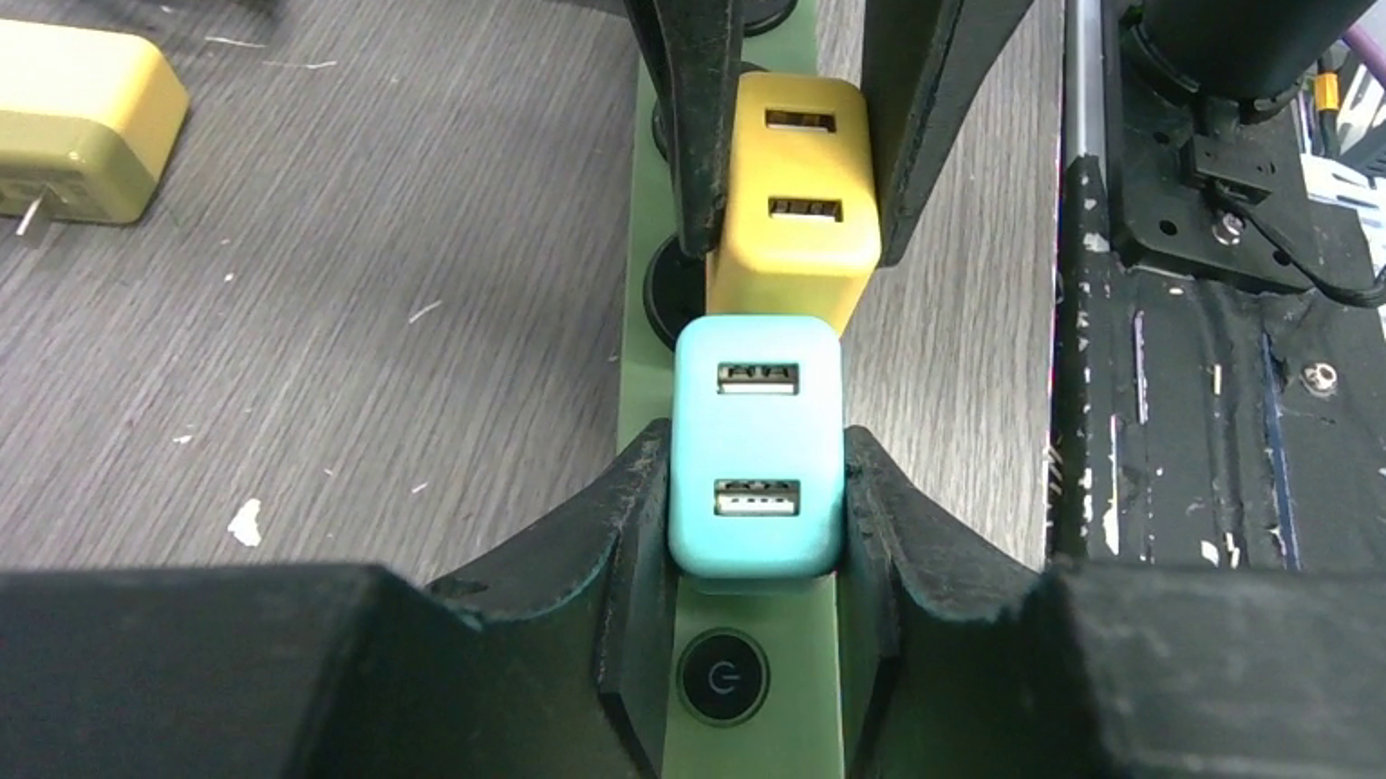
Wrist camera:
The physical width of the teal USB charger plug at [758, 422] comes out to 1.0 inches.
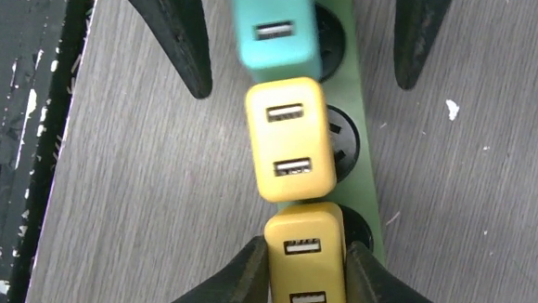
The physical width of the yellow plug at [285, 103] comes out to 1.0 inches.
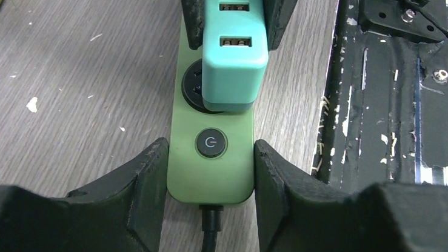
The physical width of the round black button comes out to 0.6 inches.
